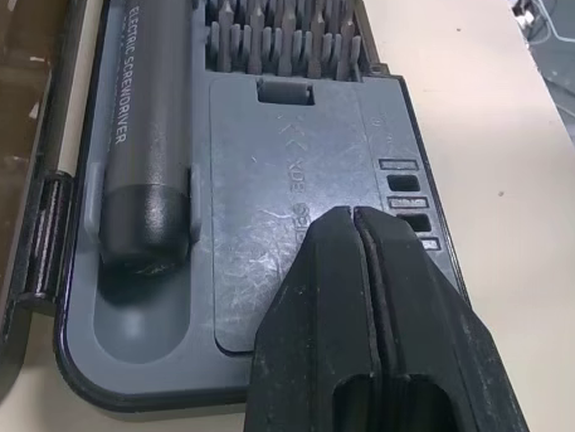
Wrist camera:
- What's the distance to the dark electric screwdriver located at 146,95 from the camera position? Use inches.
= 4.0
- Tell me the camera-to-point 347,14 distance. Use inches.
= 5.6
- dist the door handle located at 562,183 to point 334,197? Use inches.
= Not in the image.
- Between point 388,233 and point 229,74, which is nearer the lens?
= point 388,233
